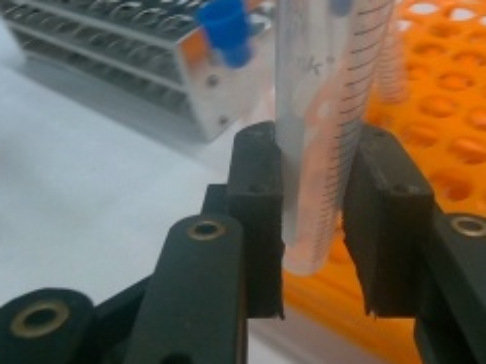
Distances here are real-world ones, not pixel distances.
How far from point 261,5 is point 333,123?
0.236 m

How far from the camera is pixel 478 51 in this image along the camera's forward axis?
22.8 centimetres

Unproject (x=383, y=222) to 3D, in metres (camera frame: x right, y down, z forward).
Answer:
(0.024, 0.007, 0.076)

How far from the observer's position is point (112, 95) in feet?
1.168

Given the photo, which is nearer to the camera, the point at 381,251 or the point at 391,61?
the point at 381,251

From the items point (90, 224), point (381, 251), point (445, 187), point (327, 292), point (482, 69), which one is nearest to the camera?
point (381, 251)

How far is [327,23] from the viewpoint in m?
0.060

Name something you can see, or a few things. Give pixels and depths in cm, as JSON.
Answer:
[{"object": "tube", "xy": [333, 114], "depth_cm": 7.2}]

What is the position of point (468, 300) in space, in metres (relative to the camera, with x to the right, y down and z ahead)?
(0.030, 0.016, 0.059)

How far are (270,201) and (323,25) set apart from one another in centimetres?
3.0

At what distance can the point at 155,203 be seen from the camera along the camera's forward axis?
0.876 feet

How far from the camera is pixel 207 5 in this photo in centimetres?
14.5

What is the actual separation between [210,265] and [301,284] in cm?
10.3

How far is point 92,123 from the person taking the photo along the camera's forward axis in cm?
33.6

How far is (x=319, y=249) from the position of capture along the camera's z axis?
0.104 metres

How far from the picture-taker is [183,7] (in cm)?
27.2

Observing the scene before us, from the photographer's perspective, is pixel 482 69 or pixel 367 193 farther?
pixel 482 69

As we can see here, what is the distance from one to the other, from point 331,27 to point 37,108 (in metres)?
0.353
